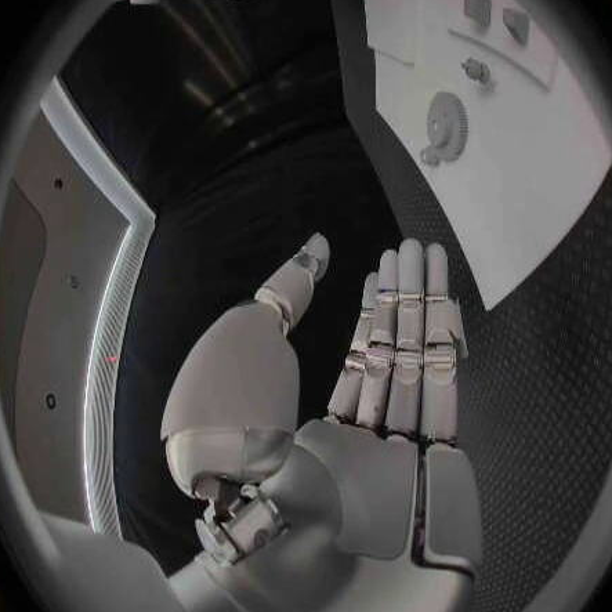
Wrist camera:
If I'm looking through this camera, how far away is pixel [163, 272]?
127.7 centimetres.
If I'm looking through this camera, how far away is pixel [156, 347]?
108.2 centimetres.
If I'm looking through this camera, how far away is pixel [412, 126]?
18.4 centimetres.
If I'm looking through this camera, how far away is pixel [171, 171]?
125.9 centimetres.
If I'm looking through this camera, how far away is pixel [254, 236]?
116.3 centimetres.
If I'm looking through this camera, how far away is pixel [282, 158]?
134.7 centimetres.
